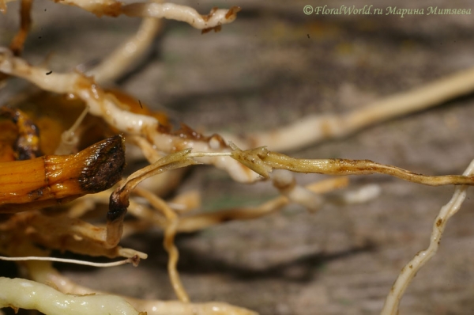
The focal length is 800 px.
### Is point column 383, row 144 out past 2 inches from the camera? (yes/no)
Yes

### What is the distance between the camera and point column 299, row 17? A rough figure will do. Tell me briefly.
That's 4 inches.

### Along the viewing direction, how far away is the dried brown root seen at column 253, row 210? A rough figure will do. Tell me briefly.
Roughly 3 inches from the viewpoint.

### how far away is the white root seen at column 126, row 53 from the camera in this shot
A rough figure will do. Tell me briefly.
Estimated at 4 inches.

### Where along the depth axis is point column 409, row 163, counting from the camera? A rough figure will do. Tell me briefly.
Roughly 4 inches from the viewpoint.

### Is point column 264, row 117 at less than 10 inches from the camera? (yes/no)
Yes

